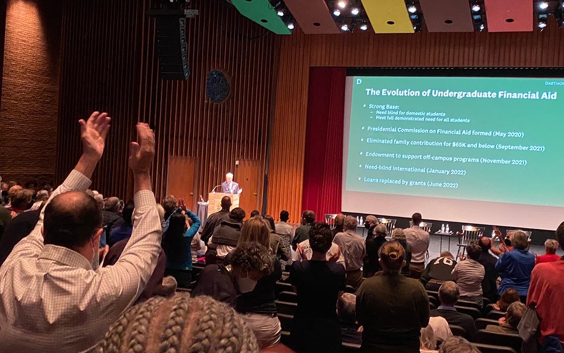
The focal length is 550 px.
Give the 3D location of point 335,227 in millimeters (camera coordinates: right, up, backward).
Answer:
(654, -625, -6703)

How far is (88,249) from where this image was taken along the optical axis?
1.51m

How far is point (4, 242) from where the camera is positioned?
122 inches

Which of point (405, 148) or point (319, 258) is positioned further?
point (405, 148)

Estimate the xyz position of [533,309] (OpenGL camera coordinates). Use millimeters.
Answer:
(1567, -829, -3420)

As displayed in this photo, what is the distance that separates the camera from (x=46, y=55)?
12.0 meters

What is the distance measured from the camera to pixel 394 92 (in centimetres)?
1199

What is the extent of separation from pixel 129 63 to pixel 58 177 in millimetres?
3070

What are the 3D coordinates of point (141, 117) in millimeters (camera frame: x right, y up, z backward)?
(-3094, 1287, -12047)

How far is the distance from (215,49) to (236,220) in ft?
25.8

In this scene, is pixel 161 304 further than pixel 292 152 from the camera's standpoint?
No

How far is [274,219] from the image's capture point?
44.3ft

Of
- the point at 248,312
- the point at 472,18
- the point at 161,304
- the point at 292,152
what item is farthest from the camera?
the point at 292,152

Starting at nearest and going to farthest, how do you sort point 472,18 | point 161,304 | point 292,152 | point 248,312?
point 161,304 < point 248,312 < point 472,18 < point 292,152

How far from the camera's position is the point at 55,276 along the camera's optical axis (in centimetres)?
138

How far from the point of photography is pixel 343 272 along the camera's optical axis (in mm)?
3359

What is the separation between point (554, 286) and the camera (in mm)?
3273

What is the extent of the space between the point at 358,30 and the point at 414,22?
176 centimetres

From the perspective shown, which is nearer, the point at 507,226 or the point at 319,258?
the point at 319,258

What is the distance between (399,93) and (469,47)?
5.64 feet

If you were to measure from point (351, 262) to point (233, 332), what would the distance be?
17.0 feet

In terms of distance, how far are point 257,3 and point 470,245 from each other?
717 centimetres

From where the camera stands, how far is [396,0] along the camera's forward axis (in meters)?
10.1
